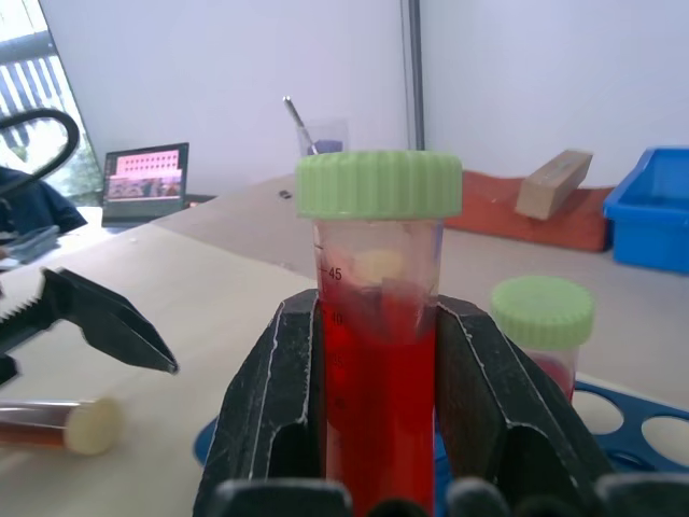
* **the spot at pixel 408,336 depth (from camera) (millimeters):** 81
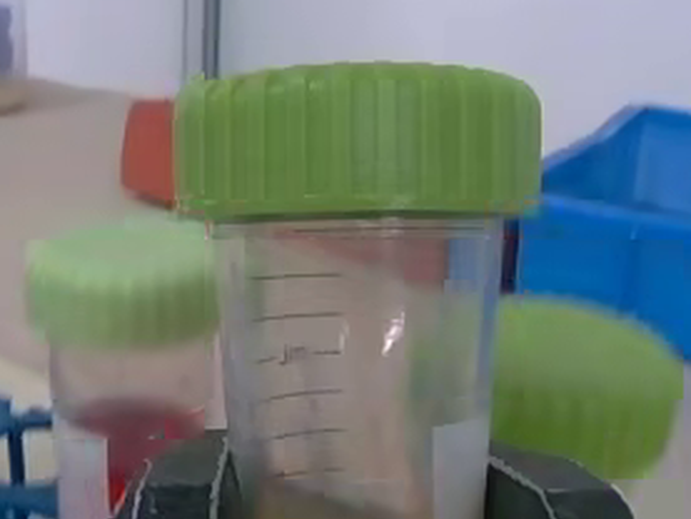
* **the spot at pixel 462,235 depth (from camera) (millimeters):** 84
